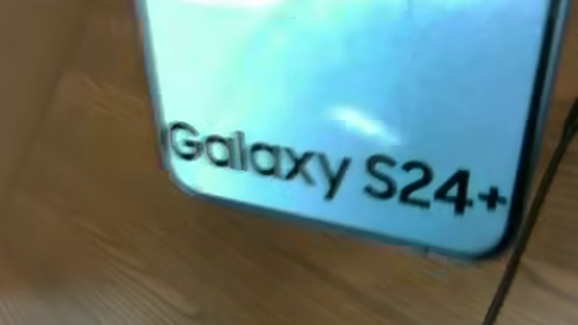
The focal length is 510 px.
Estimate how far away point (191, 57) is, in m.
0.098
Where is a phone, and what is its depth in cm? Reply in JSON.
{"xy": [352, 35], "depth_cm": 8.3}
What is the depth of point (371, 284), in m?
0.379
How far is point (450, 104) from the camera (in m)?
0.080
